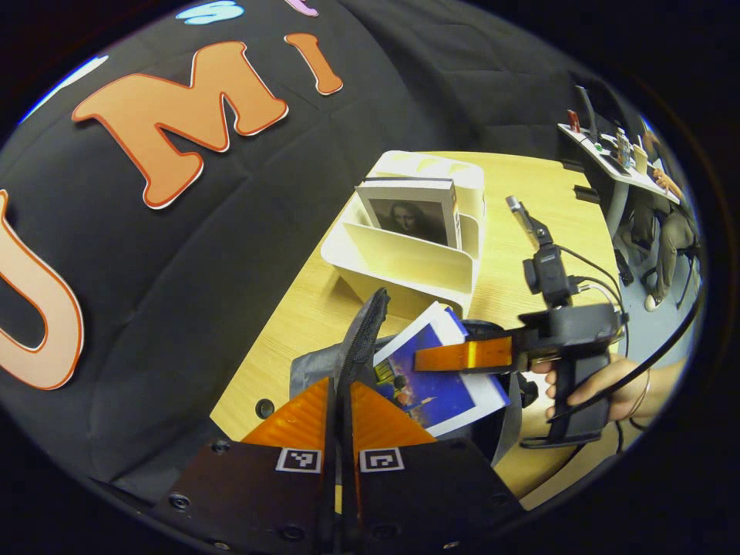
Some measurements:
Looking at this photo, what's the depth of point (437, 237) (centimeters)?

I'd say 40.6 centimeters.

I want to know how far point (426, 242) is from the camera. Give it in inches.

Point (426, 242) sits about 15.6 inches away.

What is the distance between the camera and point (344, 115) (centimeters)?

It's about 58.9 centimeters away.

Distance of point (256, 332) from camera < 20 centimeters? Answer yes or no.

No.

